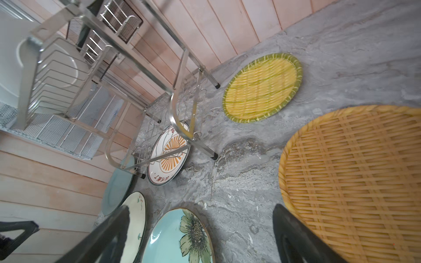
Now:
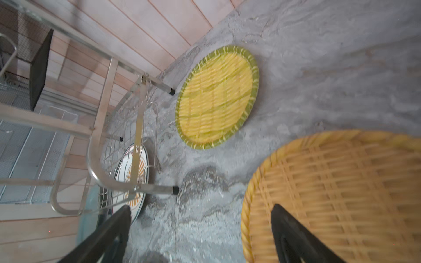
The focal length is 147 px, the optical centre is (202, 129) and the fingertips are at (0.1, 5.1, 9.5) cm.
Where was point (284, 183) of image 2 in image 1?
[317, 141]
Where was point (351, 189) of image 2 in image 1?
[367, 143]
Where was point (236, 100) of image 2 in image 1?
[280, 90]
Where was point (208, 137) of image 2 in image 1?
[252, 115]
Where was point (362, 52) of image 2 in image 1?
[384, 64]
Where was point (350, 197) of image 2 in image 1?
[366, 148]
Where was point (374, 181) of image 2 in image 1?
[384, 137]
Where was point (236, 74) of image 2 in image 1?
[281, 73]
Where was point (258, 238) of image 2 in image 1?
[292, 178]
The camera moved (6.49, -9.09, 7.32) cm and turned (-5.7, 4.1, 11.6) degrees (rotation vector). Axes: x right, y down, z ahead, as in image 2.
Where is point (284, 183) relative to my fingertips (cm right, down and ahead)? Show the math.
Same point in image 1: (317, 141)
Lens distortion: small
With the camera's turn undone = (317, 141) rotated by (5.7, -4.1, -11.6) degrees = (300, 105)
Disparity in y = 105 − 183 = -78 px
Pixels from centre = 105 − 129 = -24 px
Depth = (focal length × move down − pixels from centre × move ahead) / disparity = (147 × (-9.09) − (-24) × 7.32) / (-78) = (-1336.23 − (-175.68)) / (-78) = -1160.55 / (-78) = 14.9 cm
Right of the camera ≈ 8.4 cm
Down from the camera ≈ 5.1 cm
From the fingertips = (right, down, depth) − fingertips = (8.4, 5.1, 14.9) − (0.1, 5.1, 9.5) = (8.3, 0.0, 5.4) cm
Between the fingers? no
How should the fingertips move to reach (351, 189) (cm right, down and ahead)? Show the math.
Same point in image 1: (367, 143)
Lens distortion: small
With the camera's turn undone = (367, 143) rotated by (5.7, -4.1, -11.6) degrees = (344, 98)
Disparity in y = 98 − 189 = -91 px
Pixels from centre = 98 − 129 = -31 px
Depth = (focal length × move down − pixels from centre × move ahead) / disparity = (147 × (-9.09) − (-31) × 7.32) / (-91) = (-1336.23 − (-226.92)) / (-91) = -1109.31 / (-91) = 12.2 cm
Right of the camera ≈ 12.5 cm
Down from the camera ≈ 4.6 cm
From the fingertips = (right, down, depth) − fingertips = (12.5, 4.6, 12.2) − (0.1, 5.1, 9.5) = (12.4, -0.5, 2.7) cm
Between the fingers? no
